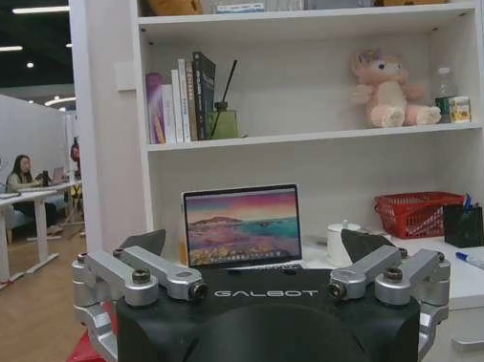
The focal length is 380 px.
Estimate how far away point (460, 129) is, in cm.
117.5
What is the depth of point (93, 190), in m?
1.247
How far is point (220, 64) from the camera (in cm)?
126.9
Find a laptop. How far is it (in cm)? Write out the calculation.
Pixel: (242, 225)
Opposite edges: (186, 231), (299, 222)
Apparent span = sqrt((299 - 186)**2 + (231 - 222)**2) = 113 px
Actual span ~ 29.6 cm
Distance = focal length * actual span / apparent span = 380 * 29.6 / 113 = 99.5 cm
